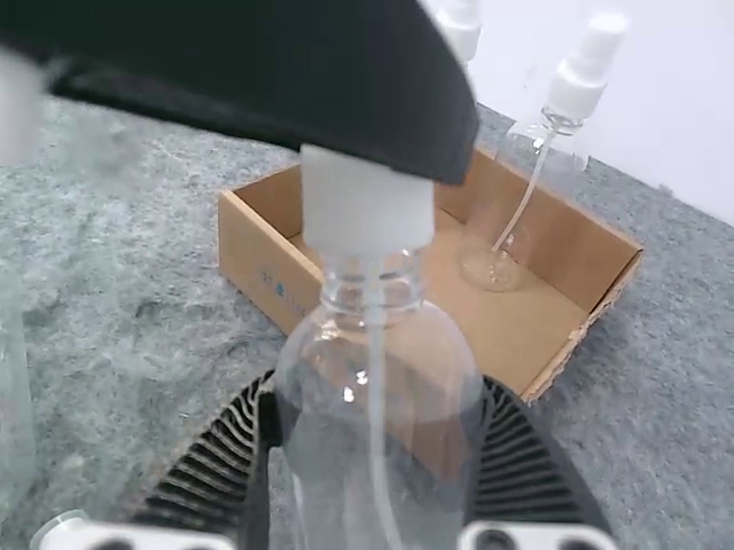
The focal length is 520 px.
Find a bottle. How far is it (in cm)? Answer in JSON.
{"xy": [544, 149], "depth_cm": 24.8}
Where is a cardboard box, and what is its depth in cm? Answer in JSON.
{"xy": [523, 332], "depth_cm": 28.3}
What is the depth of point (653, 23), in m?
0.373
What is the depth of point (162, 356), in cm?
23.2
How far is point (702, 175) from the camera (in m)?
0.409
